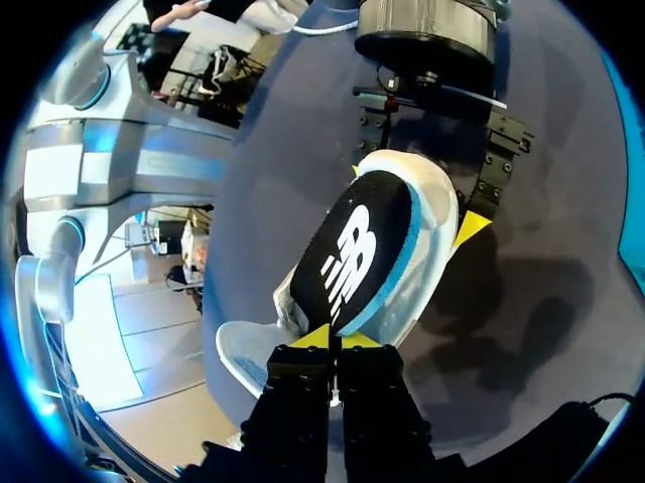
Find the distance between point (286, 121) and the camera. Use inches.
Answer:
I'd say 11.2 in.
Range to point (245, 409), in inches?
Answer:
Around 17.7 in.
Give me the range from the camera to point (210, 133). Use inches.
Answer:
It's roughly 22.6 in from the lens.
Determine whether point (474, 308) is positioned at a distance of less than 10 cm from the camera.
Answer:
nope
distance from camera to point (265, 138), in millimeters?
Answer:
It's about 312 mm away.
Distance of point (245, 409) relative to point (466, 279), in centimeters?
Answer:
Around 66.0 cm.
